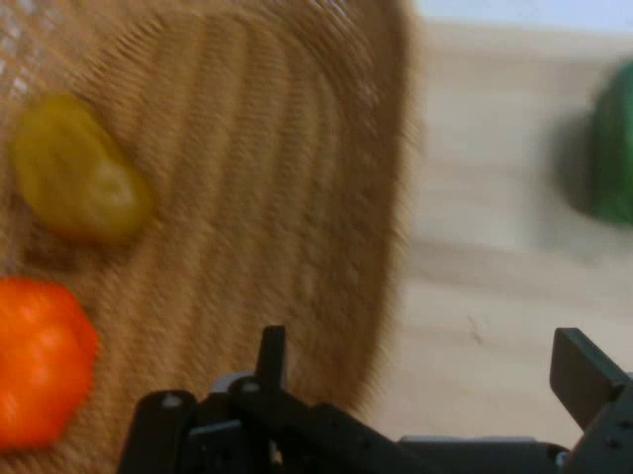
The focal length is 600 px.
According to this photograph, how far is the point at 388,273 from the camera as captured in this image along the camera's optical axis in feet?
0.839

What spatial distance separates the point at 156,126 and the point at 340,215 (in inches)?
4.88

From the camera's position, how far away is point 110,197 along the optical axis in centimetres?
29.9

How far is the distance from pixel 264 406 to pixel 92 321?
0.236m

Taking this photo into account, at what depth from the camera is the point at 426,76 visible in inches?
14.00

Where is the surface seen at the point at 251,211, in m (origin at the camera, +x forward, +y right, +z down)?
(0.338, -0.037, -0.014)

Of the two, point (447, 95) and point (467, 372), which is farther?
point (447, 95)

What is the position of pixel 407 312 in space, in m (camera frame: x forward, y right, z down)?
(0.317, 0.048, 0.041)

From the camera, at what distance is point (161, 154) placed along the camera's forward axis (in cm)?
35.2

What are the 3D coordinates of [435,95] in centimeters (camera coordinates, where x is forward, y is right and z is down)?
(35.1, 6.9, -8.3)

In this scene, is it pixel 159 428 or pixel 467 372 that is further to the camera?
pixel 467 372

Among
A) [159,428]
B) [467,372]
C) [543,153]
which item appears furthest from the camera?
[543,153]

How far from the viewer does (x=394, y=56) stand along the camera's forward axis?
29.6cm

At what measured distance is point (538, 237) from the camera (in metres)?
0.322

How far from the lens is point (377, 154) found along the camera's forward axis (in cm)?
31.5

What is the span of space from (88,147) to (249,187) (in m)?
0.088

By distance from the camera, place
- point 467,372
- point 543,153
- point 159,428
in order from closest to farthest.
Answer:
point 159,428 → point 467,372 → point 543,153

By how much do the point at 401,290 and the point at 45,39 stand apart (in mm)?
264

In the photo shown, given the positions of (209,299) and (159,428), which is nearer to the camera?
(159,428)

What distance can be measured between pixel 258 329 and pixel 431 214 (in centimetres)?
11.4

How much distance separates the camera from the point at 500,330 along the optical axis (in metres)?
0.310

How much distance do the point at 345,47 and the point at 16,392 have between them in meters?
0.248

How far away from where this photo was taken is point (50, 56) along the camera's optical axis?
0.362m
